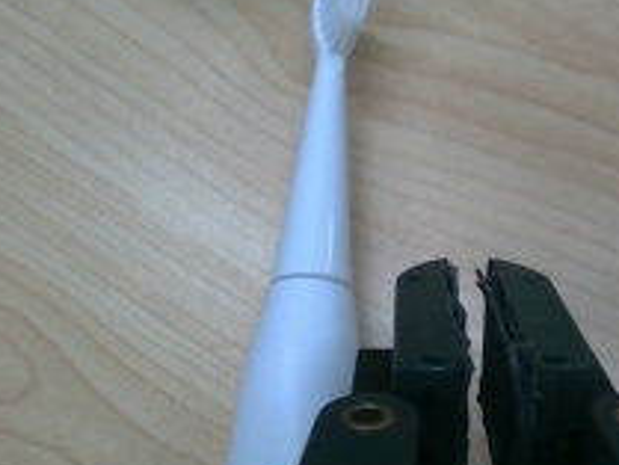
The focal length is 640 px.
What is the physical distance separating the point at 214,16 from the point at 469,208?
0.09 m

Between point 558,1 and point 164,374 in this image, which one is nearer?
point 164,374

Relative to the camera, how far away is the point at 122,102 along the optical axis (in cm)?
17.4

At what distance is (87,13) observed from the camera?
0.19m

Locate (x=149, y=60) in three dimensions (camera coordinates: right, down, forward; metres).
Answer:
(-0.040, -0.044, 0.178)

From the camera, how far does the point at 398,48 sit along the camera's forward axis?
163 mm

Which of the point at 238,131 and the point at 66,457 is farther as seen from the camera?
the point at 238,131

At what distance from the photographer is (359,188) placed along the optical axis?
0.15 m

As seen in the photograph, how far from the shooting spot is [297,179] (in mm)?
146

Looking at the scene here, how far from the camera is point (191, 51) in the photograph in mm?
177

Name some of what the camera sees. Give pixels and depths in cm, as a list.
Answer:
- slim white plastic electric toothbrush (306,273): 13.2 cm

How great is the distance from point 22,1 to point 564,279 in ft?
0.55

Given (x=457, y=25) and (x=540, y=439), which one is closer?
(x=540, y=439)

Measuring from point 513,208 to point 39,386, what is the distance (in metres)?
0.11

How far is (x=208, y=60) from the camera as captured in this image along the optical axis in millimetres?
174

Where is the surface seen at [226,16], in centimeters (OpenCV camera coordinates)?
(-2.1, -5.7, 18.0)

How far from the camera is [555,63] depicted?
5.95 inches

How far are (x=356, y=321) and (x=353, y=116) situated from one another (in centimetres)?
5.3
